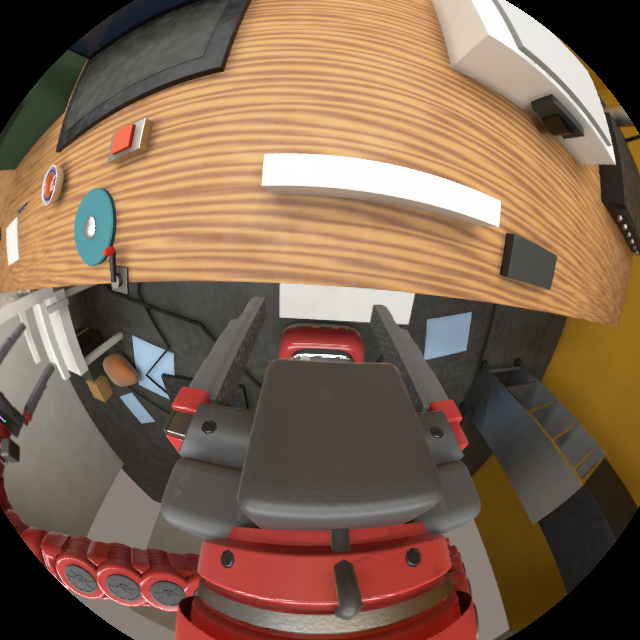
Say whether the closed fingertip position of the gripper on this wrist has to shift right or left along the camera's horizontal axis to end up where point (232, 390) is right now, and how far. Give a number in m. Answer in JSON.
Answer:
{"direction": "left", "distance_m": 0.040}

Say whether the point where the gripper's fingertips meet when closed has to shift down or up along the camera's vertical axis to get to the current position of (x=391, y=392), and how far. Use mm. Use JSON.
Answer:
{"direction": "down", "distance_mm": 22}

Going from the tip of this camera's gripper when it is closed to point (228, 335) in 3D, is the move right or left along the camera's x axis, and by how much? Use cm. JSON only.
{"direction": "left", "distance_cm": 4.8}

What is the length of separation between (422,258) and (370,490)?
424 mm

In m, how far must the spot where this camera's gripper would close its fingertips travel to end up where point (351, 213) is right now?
0.257

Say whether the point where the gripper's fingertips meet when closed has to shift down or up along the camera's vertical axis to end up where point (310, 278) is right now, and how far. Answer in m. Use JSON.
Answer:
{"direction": "up", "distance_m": 0.067}

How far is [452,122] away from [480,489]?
161.42 inches

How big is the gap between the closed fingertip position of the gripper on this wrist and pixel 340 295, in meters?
0.531

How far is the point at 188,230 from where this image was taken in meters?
0.348

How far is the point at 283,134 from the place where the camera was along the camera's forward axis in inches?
11.36

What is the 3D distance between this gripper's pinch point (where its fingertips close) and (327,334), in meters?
0.944

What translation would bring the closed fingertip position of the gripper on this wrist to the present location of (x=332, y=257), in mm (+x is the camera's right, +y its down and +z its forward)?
(22, -102, 210)

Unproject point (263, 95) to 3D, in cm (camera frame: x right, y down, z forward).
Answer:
(-10.4, -41.2, 25.0)

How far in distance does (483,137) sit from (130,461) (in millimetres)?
4762

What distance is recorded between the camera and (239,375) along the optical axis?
0.104 metres

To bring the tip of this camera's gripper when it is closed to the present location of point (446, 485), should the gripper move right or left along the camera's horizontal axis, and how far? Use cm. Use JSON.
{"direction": "right", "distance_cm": 3.3}

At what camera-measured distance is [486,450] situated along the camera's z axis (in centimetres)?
203.6

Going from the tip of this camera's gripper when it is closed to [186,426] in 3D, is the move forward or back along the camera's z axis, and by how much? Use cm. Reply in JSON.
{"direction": "back", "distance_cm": 11.0}

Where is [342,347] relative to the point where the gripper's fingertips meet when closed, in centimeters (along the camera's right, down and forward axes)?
(10.9, 14.0, 90.1)

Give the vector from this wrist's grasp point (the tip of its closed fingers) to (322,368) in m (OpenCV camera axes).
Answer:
(0.001, 0.018, -0.120)
